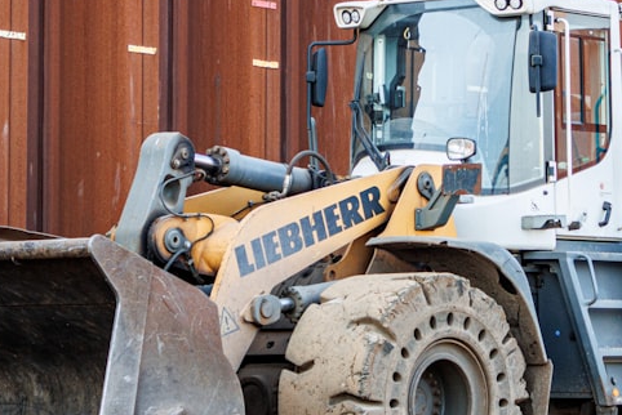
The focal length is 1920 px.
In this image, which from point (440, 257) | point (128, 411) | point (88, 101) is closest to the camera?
point (128, 411)

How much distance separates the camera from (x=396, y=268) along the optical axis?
35.5 ft

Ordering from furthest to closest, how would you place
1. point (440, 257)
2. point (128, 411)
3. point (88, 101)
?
point (88, 101), point (440, 257), point (128, 411)

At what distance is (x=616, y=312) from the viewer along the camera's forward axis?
1137 cm

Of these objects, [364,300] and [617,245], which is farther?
[617,245]

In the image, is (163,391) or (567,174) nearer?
(163,391)

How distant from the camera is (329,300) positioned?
9.68 metres

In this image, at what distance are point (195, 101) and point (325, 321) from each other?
467cm

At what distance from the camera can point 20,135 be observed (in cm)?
1246

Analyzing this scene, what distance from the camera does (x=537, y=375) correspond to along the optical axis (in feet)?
34.8

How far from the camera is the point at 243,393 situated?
960 cm

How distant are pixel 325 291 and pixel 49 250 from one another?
5.25 feet

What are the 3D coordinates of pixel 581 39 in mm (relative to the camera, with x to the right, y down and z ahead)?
(1572, -980, 11180)

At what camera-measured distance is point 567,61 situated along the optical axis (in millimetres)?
11002

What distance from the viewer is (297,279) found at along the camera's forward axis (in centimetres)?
1026

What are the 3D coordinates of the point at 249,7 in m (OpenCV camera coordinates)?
(-0.44, -1.44, 13.83)

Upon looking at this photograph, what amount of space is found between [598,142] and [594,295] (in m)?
0.91

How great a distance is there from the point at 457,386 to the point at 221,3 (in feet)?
15.4

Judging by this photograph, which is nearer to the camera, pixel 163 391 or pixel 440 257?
pixel 163 391

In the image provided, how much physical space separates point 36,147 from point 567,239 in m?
3.87

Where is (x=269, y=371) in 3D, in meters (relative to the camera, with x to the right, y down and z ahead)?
(-0.21, 0.83, 9.72)

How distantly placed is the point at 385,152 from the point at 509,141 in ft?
2.43

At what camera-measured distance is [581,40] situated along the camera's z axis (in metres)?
11.2
